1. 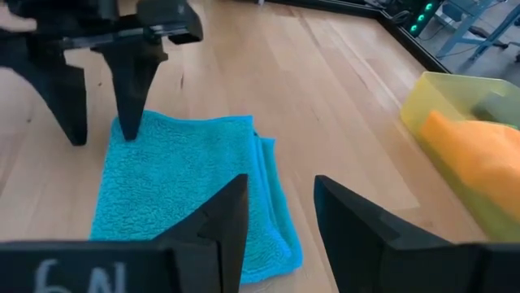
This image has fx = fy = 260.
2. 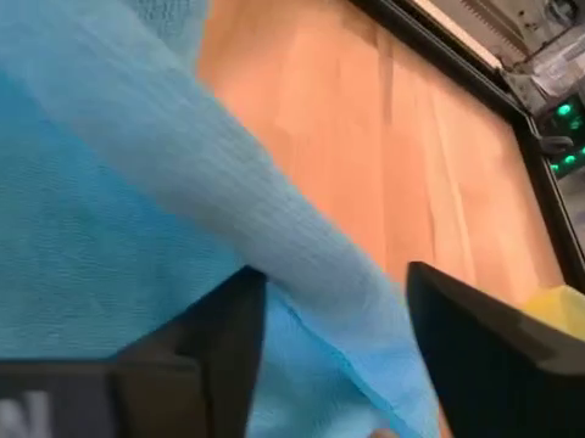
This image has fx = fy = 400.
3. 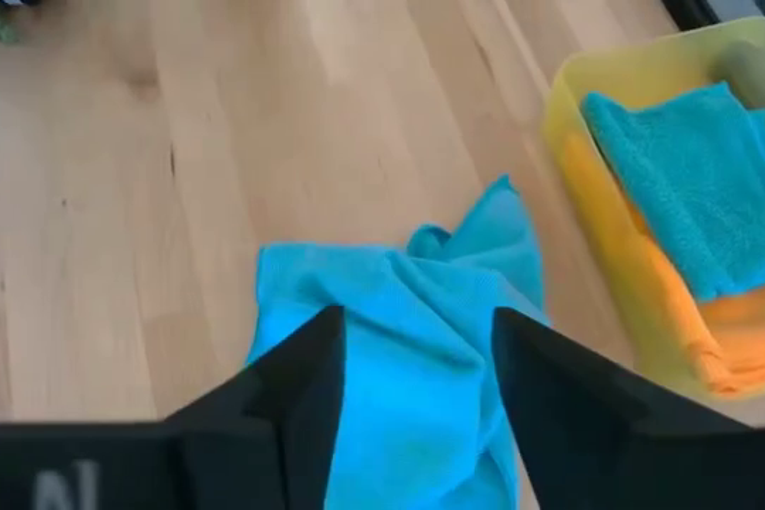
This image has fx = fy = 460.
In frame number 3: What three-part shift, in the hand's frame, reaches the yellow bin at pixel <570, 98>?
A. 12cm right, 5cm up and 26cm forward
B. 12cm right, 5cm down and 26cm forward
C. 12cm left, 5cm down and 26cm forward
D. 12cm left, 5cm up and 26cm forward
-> A. 12cm right, 5cm up and 26cm forward
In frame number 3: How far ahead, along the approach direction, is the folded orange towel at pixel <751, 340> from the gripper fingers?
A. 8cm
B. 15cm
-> B. 15cm
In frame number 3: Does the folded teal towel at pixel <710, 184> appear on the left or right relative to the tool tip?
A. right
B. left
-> A. right
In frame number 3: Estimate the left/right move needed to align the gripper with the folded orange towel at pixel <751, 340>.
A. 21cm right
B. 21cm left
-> A. 21cm right
